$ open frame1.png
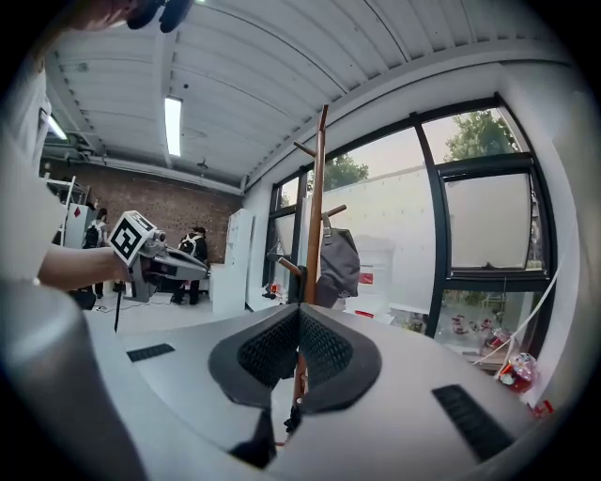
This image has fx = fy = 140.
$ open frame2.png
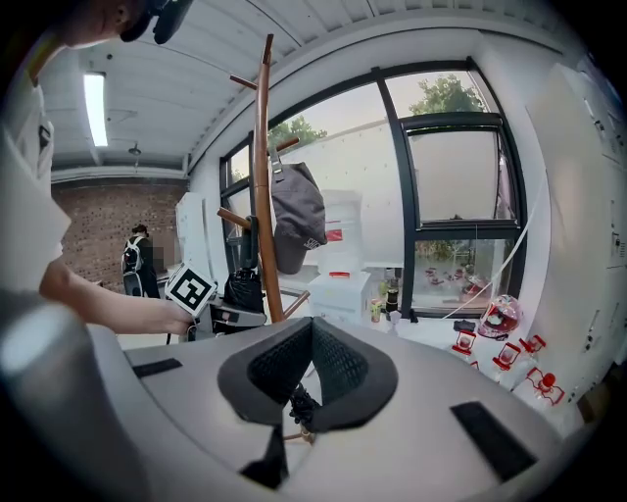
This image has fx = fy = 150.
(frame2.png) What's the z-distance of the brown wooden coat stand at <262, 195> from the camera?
0.28 meters, roughly.
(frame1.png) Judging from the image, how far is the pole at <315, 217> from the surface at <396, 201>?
~1.11 meters
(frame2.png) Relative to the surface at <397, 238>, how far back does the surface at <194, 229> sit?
That's about 0.82 meters.
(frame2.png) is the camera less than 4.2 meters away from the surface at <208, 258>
Yes
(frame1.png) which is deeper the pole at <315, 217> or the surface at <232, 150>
The more distant is the surface at <232, 150>.
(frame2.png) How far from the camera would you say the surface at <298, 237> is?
That's 0.31 meters.
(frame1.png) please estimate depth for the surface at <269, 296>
2.24 meters, roughly.
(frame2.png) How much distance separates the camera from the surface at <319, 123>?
1.23 meters or so.
